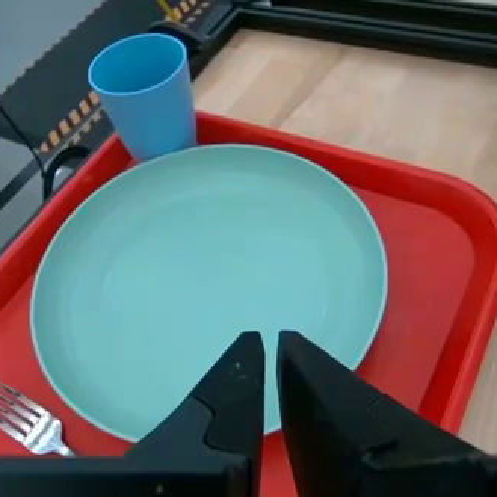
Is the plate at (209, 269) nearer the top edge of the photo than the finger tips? Yes.
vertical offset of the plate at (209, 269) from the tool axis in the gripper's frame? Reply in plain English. Shift 7.1cm down.
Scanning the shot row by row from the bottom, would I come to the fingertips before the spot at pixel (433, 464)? No.
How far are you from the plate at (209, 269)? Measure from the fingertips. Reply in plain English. Looks like 27.1cm.
